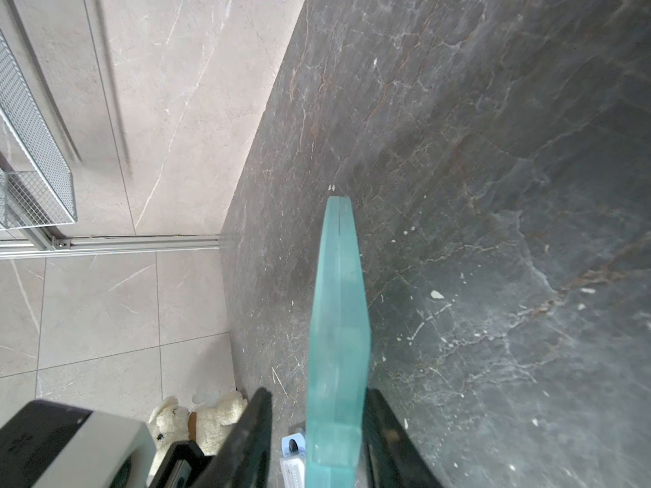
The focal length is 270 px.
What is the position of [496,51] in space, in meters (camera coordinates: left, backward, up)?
(-0.092, -0.148, 0.096)

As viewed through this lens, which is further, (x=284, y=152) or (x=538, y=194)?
(x=284, y=152)

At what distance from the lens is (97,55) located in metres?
0.349

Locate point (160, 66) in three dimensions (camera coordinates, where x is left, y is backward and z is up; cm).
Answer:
(23.3, -38.0, 23.3)

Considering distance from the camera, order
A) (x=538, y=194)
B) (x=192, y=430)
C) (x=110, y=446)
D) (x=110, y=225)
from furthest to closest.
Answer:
(x=110, y=225)
(x=192, y=430)
(x=538, y=194)
(x=110, y=446)

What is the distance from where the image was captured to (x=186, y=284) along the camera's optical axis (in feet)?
2.709

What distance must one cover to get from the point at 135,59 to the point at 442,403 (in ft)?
1.660

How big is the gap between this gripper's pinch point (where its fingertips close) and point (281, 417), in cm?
41.2

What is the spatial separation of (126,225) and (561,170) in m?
0.875

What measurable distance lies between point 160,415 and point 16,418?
59.8 centimetres

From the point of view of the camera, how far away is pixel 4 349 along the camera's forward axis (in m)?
0.608

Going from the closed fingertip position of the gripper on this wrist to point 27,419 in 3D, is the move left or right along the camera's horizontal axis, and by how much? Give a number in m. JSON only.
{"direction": "left", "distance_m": 0.100}

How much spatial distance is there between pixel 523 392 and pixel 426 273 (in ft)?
0.258

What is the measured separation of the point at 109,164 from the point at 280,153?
1.221 ft

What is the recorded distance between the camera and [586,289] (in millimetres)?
122

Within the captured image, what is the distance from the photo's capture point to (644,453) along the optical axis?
110 millimetres

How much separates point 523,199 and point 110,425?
0.200 m

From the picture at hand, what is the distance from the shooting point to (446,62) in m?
0.173

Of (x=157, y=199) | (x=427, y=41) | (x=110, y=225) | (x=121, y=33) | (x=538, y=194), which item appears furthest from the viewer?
(x=110, y=225)

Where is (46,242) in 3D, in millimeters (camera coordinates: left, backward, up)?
(678, -647, 2)

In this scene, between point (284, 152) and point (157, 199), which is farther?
point (157, 199)

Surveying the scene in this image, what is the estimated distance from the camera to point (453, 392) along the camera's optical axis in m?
0.179

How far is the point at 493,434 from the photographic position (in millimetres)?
159

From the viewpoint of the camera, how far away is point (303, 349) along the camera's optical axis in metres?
0.362

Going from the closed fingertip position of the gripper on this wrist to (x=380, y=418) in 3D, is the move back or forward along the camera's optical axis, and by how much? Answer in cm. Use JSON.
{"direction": "back", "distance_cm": 1.9}

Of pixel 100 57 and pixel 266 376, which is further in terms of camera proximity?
pixel 266 376

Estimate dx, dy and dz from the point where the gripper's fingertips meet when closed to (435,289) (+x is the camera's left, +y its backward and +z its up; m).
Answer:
(-0.076, -0.092, 0.022)
